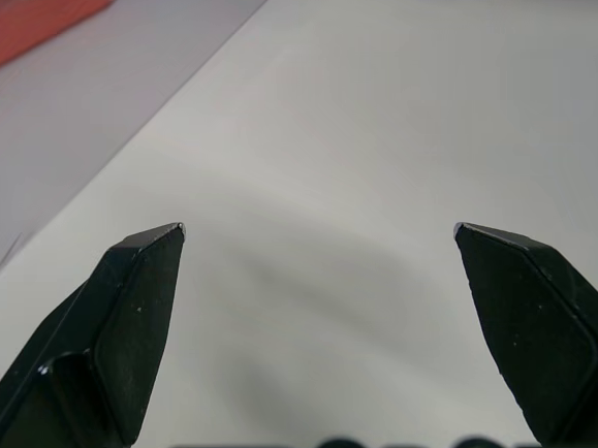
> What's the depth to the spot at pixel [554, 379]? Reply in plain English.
I'd say 69mm.
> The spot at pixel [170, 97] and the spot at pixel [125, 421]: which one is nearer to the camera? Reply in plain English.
Looks like the spot at pixel [125, 421].
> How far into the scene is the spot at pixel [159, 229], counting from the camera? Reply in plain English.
It's roughly 95mm from the lens.
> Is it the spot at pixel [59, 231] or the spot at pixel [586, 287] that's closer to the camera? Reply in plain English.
Looks like the spot at pixel [586, 287].
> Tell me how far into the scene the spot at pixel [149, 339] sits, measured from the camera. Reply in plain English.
Around 76mm.
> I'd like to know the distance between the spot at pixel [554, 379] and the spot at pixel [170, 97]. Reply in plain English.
I'd say 302mm.
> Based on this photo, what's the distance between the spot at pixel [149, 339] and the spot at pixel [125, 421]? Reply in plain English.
They're about 15mm apart.
